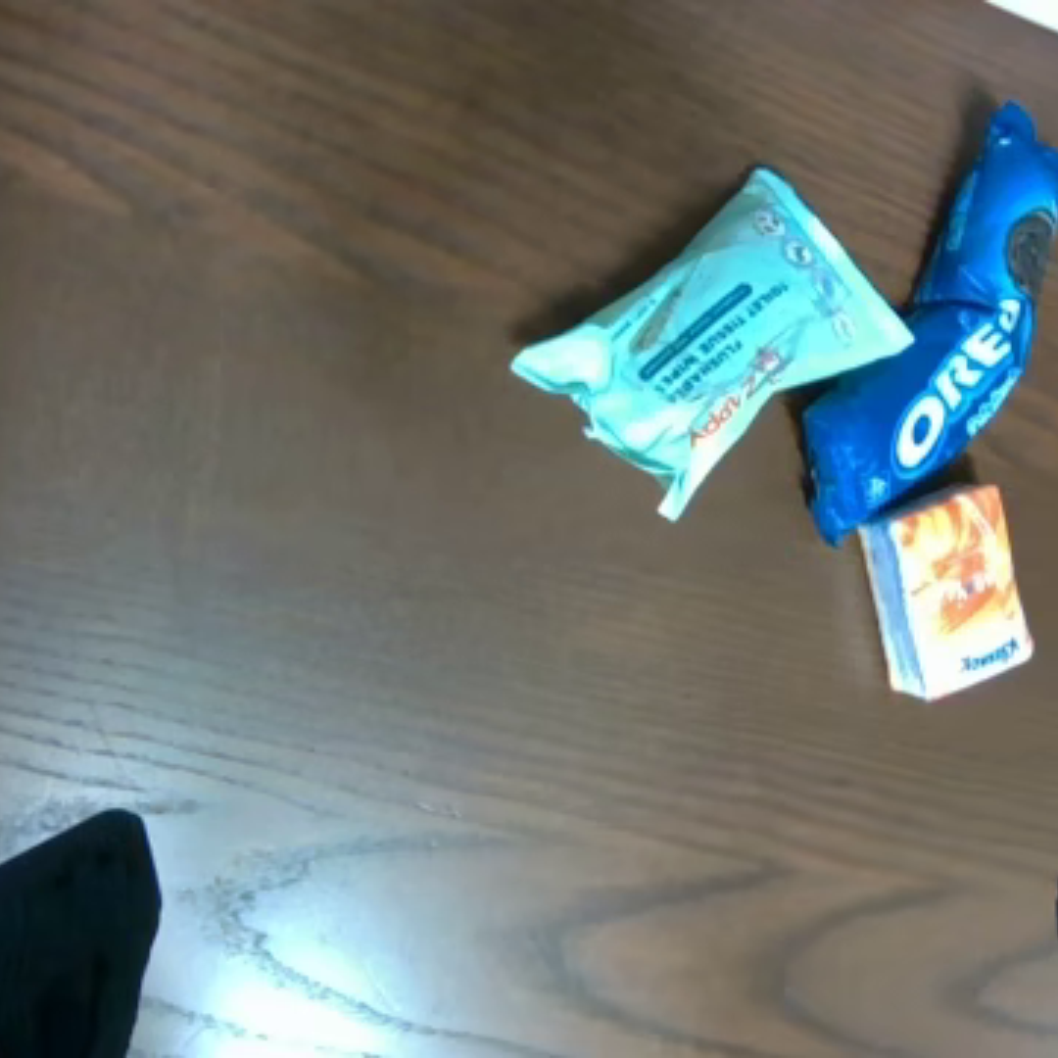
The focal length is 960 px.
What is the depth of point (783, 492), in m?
0.373
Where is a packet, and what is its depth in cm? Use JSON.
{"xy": [762, 312], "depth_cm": 31.9}
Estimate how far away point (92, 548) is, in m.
0.301
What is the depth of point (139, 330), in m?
0.302
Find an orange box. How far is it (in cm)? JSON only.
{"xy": [953, 621], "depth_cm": 36.3}
